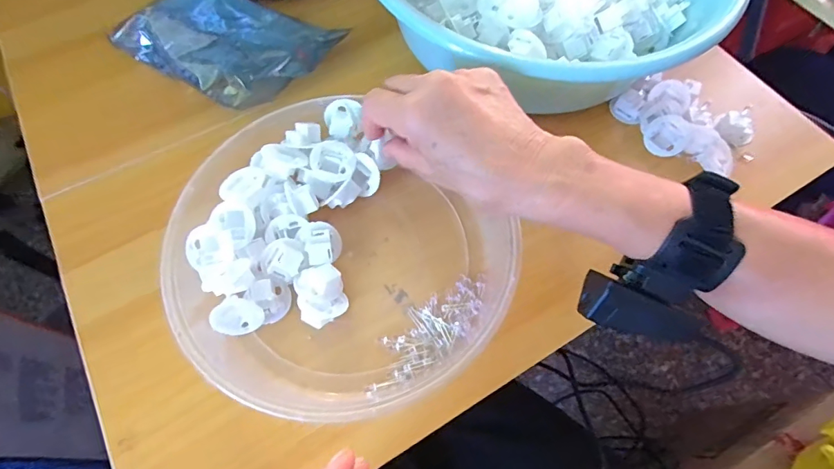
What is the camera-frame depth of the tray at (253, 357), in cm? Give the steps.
Edges: (159, 259), (520, 259)
True span across the view ≈ 25.0 cm
Span in the image = 520 − 159 = 361 px
Focal length ≈ 450 px
Distance = focal length × true span ÷ span in the image = 450 × 25.0 ÷ 361 = 31.2 cm
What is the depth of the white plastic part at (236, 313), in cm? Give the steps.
Edges: (208, 316), (265, 316)
True span across the view ≈ 3.8 cm
Span in the image = 265 − 208 = 57 px
Distance = focal length × true span ÷ span in the image = 450 × 3.8 ÷ 57 = 30.0 cm
